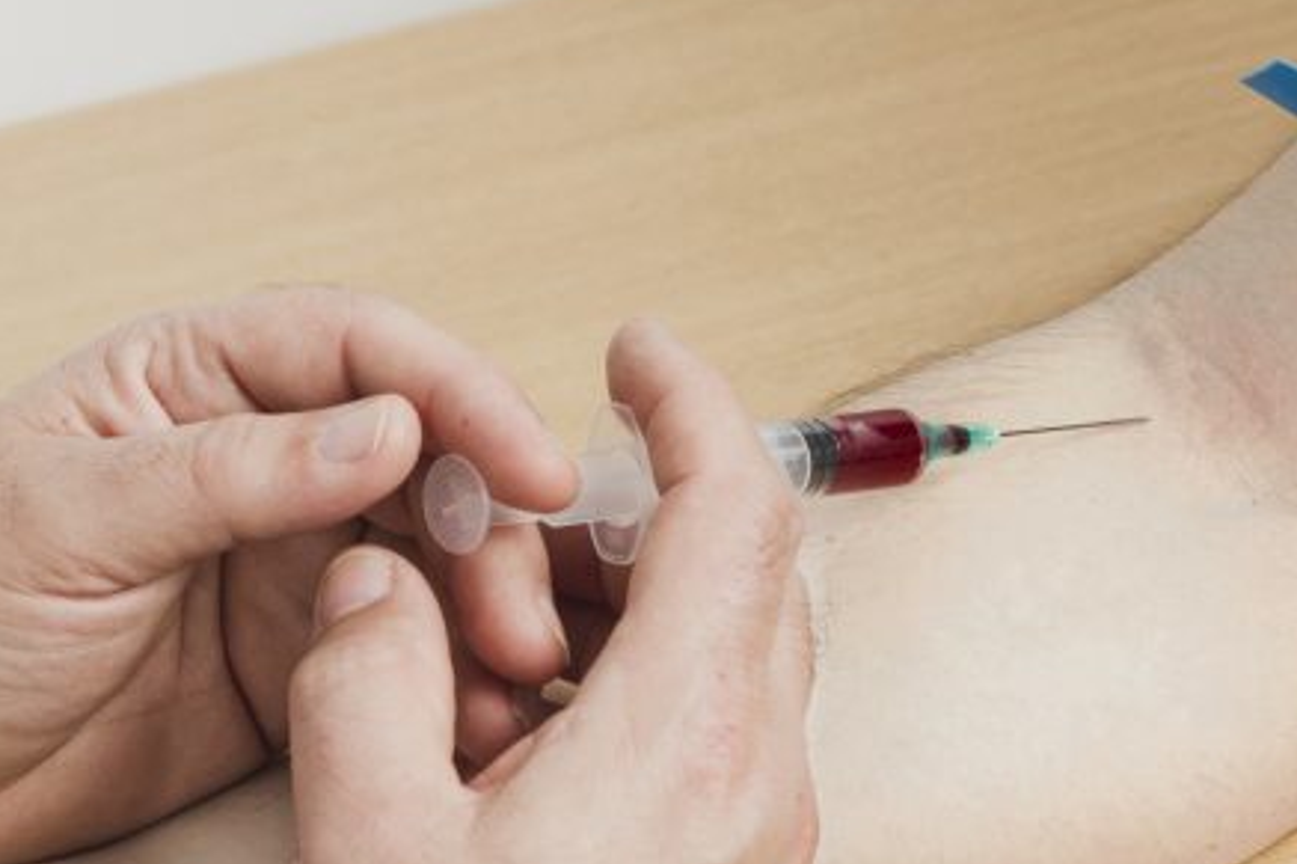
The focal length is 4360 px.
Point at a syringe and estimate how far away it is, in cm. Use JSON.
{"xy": [633, 476], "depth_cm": 78.0}
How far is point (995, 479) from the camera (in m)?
0.846
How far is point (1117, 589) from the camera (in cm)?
82.8
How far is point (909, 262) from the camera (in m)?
0.970
